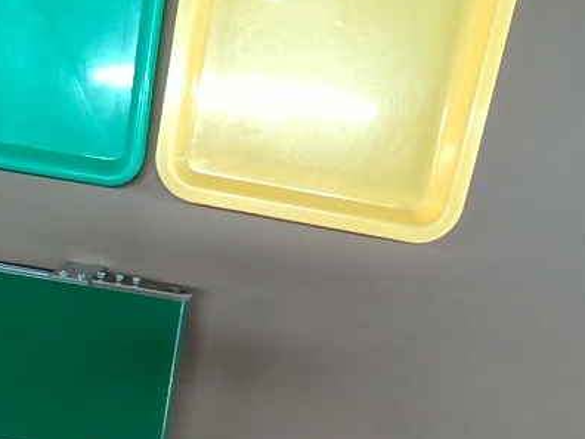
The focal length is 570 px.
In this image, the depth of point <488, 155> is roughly 531 millimeters.
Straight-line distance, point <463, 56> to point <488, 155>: 88 millimeters.
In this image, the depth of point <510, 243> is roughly 542 millimeters.
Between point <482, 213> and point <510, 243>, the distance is 39 millimeters.
